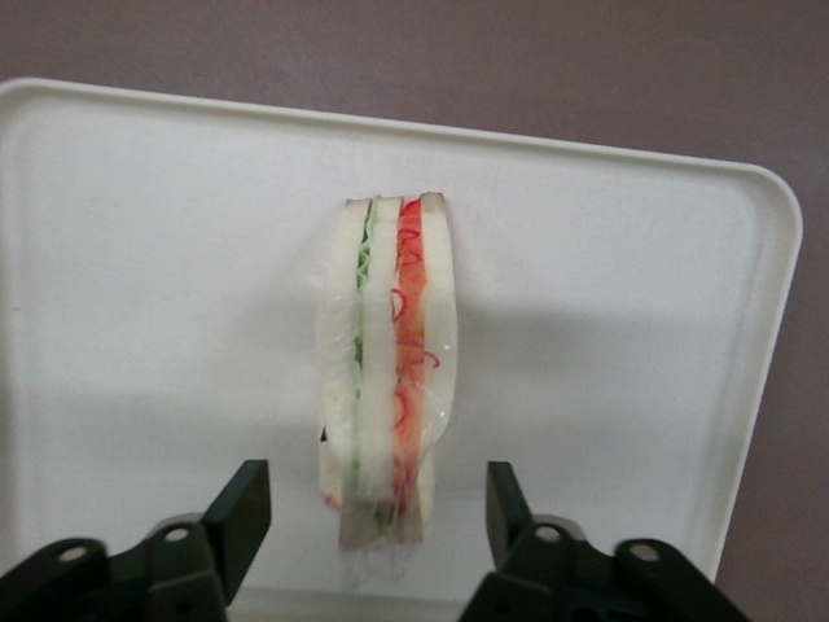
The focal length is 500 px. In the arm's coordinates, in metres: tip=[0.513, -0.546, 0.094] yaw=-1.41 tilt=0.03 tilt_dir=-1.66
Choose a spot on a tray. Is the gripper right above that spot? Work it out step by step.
Tray: pixel (623, 275)
Where the gripper would land: (381, 461)
Gap right in the image ≈ 0.117 m
Gap up in the image ≈ 0.056 m
Image right, in the arm's axes = (cos(yaw), sin(yaw)) = (cos(-1.41), sin(-1.41)) = (0.160, -0.987)
Image up, in the arm's axes = (-sin(yaw), cos(yaw)) = (0.987, 0.160)
Move = gap right × image right + gap up × image up = 0.117 × (0.160, -0.987) + 0.056 × (0.987, 0.160) = (0.074, -0.107) m
Goal = tip + move = (0.513, -0.546) + (0.074, -0.107) = (0.587, -0.653) m
Length of the move = √(0.074² + (-0.107)²) = 0.130 m
Lined up (within 0.02 m)? 0.130 ≥ 0.02, so no
